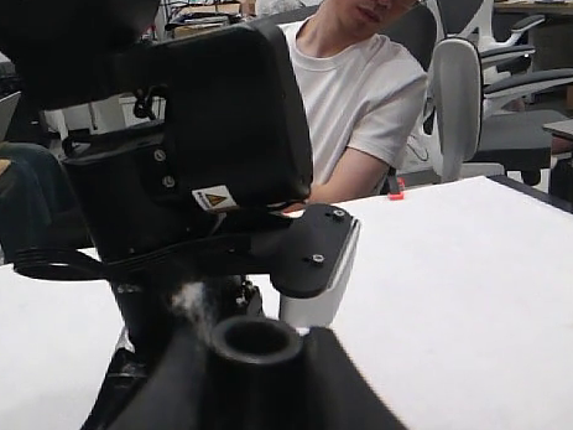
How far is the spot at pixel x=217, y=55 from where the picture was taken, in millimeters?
204 millimeters
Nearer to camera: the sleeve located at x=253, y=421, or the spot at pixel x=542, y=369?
the sleeve located at x=253, y=421
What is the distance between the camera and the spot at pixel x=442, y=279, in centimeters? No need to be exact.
53 centimeters
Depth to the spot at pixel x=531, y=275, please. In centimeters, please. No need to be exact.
53 centimeters
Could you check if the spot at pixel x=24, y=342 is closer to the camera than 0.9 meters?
yep
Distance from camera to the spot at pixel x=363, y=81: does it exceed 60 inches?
nope
